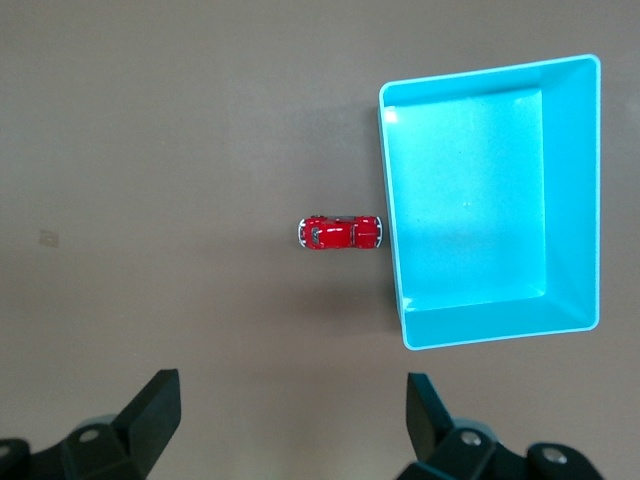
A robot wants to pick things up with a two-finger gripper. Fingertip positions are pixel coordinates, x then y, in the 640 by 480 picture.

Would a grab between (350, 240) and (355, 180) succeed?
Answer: No

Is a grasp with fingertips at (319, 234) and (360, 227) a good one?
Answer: No

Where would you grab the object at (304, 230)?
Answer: [[339, 210], [339, 251]]

